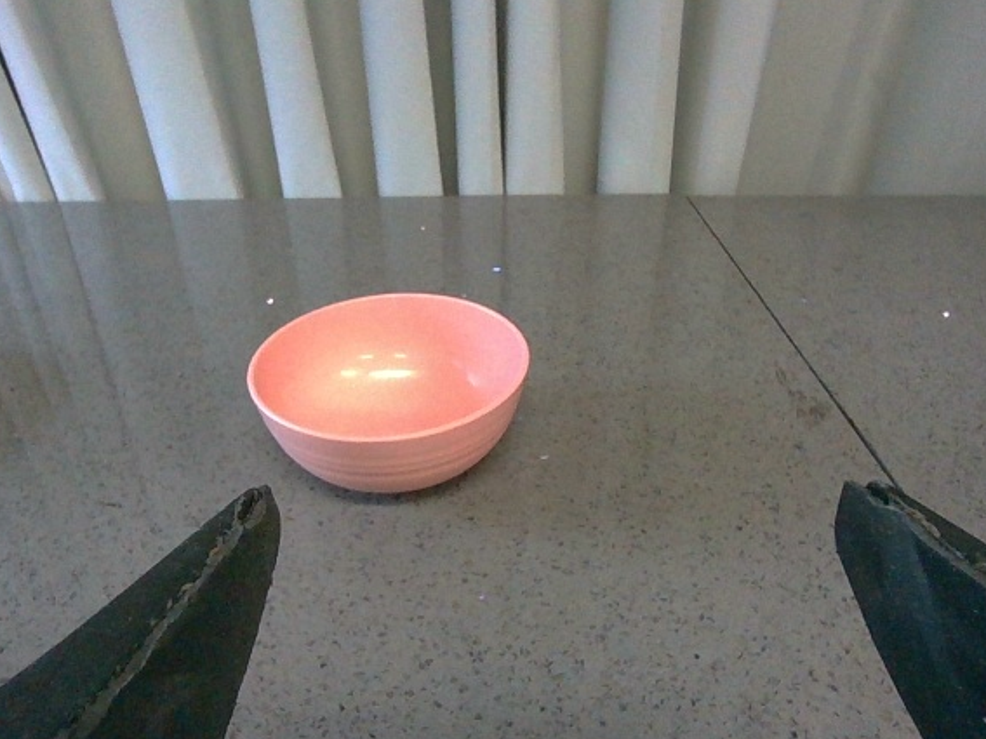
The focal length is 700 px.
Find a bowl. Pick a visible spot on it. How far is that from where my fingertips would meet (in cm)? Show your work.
Where the fingertips would meet: pixel (535, 501), depth ~ 10.0 cm
Bowl: pixel (388, 388), depth ~ 38.9 cm
Forward = object depth - fingertip depth = 38.9 - 10.0 = 28.9 cm
Right of the fingertips ~ -5.9 cm
Down from the fingertips ~ 0.2 cm
Total distance = sqrt(forward**2 + right**2 + down**2) = sqrt(28.9**2 + (-5.9)**2 + 0.2**2) = 29.5 cm
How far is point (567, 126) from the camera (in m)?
0.70
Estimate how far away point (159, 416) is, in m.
0.39
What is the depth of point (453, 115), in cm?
69.3
